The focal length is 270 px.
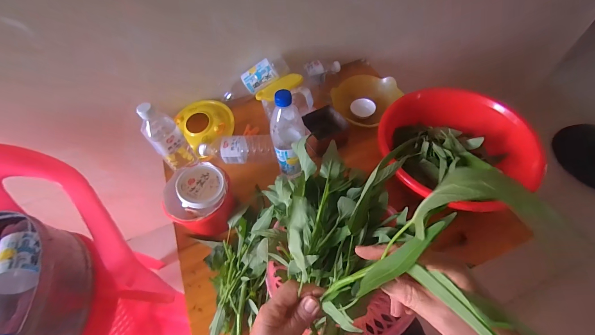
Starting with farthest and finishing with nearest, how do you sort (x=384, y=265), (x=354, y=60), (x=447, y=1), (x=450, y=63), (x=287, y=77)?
(x=450, y=63) > (x=447, y=1) > (x=354, y=60) > (x=287, y=77) > (x=384, y=265)

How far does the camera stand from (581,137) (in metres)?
1.288

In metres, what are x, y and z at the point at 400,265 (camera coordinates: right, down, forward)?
(0.082, 0.079, 0.219)

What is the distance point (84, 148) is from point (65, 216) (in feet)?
1.155

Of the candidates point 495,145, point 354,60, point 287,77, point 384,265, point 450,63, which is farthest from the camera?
point 450,63

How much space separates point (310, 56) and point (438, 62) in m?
0.689

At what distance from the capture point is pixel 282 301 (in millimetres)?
310

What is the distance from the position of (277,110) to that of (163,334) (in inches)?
22.18

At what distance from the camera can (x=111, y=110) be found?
1.108m

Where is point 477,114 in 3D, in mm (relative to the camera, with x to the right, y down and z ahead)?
(395, -117, 599)

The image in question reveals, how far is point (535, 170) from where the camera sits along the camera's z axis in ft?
1.714

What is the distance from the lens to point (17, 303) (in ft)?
1.472

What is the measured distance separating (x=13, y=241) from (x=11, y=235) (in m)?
0.014

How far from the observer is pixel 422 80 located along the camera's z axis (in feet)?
4.037

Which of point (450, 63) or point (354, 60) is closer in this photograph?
point (354, 60)

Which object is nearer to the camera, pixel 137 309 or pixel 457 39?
pixel 137 309

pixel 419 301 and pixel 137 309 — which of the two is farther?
pixel 137 309

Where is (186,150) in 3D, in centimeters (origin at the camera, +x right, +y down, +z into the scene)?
(-24.6, -3.8, 60.5)

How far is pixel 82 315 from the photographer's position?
506 millimetres

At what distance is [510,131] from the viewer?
1.861ft

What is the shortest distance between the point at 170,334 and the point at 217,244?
0.263m

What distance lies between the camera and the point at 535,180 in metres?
0.523

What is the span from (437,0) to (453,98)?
2.395 feet
